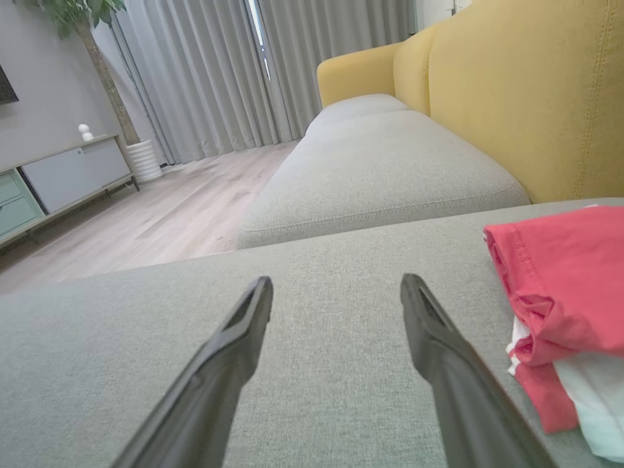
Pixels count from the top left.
Question: Of the two, the surface at (52,422) and the surface at (383,51), which one is farther back?
Answer: surface at (383,51)

Question: Which is more close to camera, the surface at (105,169) or the surface at (36,396)?
Answer: surface at (36,396)

Question: Is the surface at (320,448) more in the foreground than the surface at (475,221)? (Y/N)
Answer: Y.

Question: How much distance separates the camera from the surface at (276,158)? (Unit: centimeters) Round it. Leave out the unit.
Answer: 291

Question: Distance of the surface at (52,422) relative to the surface at (475,221)? (Unit: centimeters) Round it. Leave out the unit.
Answer: 43

